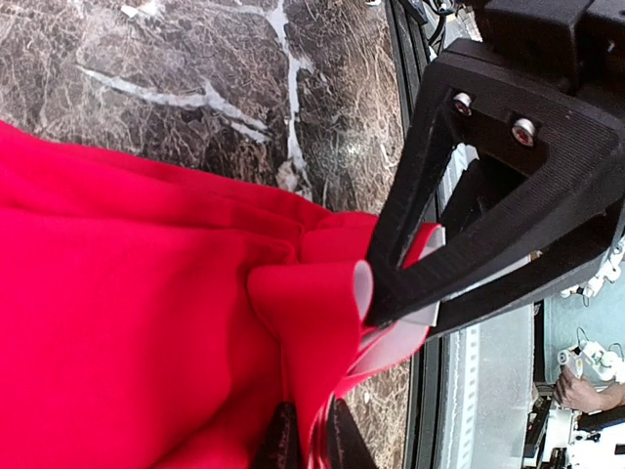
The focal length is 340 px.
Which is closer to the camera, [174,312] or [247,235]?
[174,312]

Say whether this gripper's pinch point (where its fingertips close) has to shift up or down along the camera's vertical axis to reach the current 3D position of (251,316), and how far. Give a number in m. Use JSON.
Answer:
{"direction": "up", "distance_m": 0.031}

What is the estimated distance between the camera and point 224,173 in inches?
4.24

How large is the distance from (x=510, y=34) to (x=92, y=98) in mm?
120

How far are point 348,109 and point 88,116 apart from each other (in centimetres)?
12.8

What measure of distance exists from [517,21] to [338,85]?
0.365 feet

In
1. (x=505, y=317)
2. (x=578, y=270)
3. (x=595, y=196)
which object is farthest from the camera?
(x=505, y=317)

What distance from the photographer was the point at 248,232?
0.10 m

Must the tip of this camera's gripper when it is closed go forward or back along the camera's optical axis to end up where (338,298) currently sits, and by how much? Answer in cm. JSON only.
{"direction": "back", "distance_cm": 1.8}

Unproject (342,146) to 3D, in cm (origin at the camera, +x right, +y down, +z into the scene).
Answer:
(1.8, -4.3, 15.8)

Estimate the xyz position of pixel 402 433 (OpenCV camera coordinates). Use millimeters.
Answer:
(55, 111, 161)

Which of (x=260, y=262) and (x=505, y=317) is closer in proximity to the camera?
(x=260, y=262)

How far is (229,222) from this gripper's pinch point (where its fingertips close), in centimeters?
6.3

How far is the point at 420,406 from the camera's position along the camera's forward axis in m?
0.18

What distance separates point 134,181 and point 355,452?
0.270ft

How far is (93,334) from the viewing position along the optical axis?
61 millimetres

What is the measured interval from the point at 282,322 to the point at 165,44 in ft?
0.33

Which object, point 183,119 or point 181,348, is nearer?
point 181,348

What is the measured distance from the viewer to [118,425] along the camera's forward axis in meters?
0.06

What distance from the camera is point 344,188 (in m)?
0.15

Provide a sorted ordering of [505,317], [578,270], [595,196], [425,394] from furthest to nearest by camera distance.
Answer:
[505,317] → [425,394] → [578,270] → [595,196]

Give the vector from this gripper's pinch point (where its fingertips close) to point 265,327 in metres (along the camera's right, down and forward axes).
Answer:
(-0.014, -0.027, 0.003)

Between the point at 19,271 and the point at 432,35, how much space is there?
43.7 centimetres

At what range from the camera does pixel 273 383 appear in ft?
0.30

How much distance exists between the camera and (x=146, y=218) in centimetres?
7.7

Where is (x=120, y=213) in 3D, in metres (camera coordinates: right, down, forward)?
(-0.044, -0.005, 0.073)

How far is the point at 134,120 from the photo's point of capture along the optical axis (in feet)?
0.28
